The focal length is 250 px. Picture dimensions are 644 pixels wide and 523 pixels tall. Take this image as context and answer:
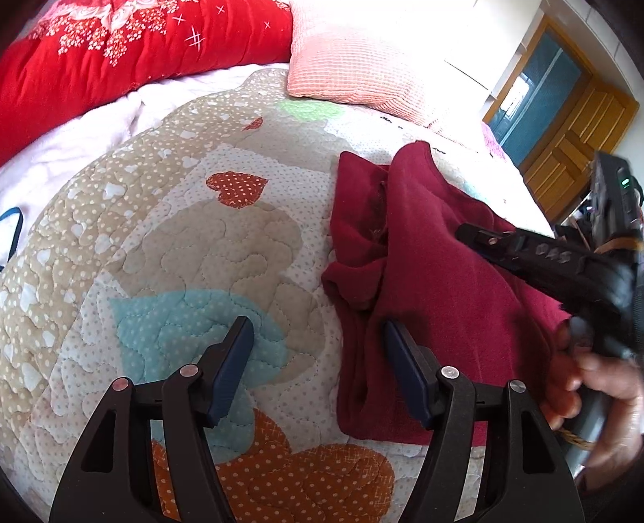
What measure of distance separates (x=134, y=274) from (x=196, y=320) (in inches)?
1.84

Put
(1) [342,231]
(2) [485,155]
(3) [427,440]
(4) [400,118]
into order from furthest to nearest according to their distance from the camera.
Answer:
(2) [485,155]
(4) [400,118]
(1) [342,231]
(3) [427,440]

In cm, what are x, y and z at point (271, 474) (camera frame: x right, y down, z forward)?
(-2.1, 9.2, 7.8)

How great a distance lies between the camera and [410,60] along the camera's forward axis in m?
0.28

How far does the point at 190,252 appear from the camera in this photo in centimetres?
13.1

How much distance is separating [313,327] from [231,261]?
59mm

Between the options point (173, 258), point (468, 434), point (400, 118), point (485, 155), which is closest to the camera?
point (468, 434)

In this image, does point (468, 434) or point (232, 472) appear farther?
point (232, 472)

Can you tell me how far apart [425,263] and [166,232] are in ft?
0.49

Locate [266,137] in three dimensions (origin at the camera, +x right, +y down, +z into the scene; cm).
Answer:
(-5.4, -12.1, 22.0)

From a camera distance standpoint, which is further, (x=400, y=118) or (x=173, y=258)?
(x=400, y=118)

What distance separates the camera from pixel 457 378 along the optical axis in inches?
2.68

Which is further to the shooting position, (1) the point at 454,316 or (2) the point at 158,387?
(1) the point at 454,316

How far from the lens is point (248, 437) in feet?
0.28

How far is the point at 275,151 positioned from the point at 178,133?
0.10m

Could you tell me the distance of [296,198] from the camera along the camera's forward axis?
18.2 cm

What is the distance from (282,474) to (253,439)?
21 mm

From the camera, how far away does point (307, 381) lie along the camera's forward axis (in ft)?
0.36

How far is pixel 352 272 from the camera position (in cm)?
12.9

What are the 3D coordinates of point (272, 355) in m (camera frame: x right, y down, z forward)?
(-0.024, 0.045, 0.113)

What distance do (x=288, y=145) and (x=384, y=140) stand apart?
13.6 cm

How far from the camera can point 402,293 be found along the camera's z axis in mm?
116

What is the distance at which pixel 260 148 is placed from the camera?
0.21 meters
